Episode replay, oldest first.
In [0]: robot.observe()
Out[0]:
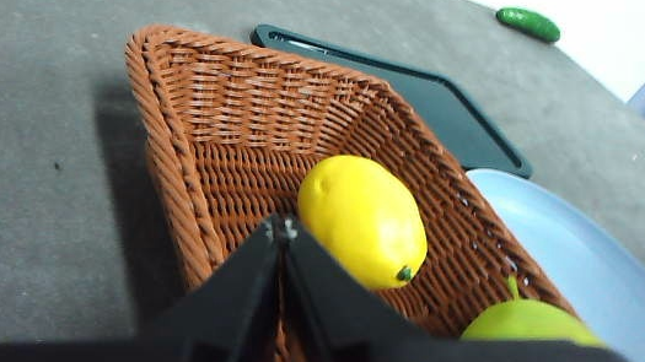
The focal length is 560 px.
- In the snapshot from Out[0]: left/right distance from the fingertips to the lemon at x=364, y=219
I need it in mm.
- 38mm to the right, more or less.
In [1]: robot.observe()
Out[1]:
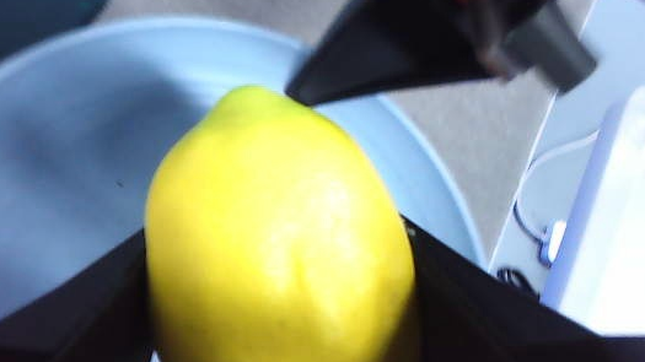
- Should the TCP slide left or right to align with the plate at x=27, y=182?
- Left, judging by the image.
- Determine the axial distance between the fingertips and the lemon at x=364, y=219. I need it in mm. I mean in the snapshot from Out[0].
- Approximately 106mm.
